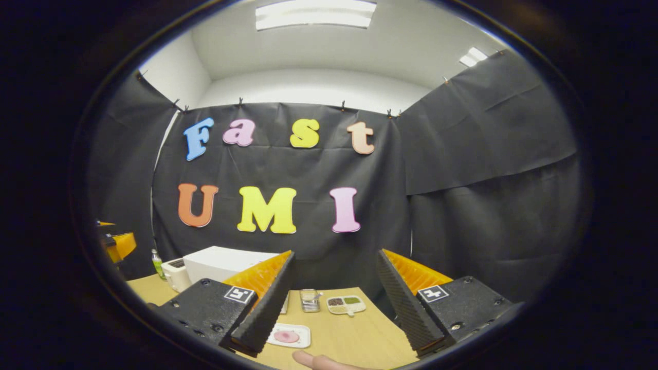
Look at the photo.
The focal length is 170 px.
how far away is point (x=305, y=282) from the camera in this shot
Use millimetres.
around 804 millimetres
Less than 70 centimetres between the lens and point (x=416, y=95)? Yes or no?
no
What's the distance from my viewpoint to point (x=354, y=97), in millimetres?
around 1266 millimetres
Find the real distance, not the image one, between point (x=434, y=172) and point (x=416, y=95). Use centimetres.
around 160.2 centimetres
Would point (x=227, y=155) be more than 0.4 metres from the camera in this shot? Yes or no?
yes
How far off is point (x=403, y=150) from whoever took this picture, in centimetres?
around 101.9 centimetres
